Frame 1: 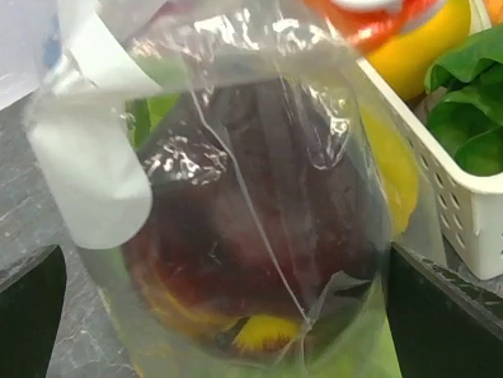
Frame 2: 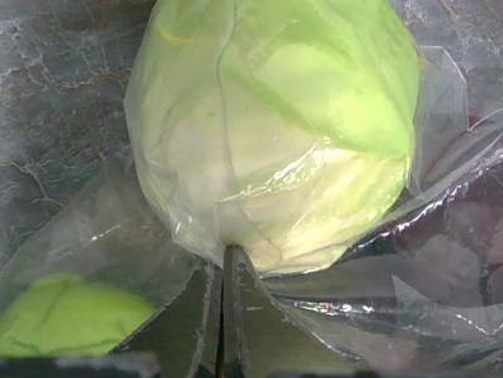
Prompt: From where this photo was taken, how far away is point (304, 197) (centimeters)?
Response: 13.5 cm

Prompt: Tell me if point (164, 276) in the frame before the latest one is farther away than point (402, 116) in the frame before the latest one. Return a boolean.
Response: false

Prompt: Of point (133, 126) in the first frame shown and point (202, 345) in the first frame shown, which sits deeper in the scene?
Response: point (202, 345) in the first frame shown

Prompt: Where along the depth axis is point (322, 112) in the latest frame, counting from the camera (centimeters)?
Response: 13.0 cm

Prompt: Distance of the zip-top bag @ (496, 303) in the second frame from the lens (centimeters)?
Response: 24.9 cm

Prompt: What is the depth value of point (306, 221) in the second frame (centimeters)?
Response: 13.9 cm

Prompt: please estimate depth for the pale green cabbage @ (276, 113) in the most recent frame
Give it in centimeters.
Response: 12.9 cm

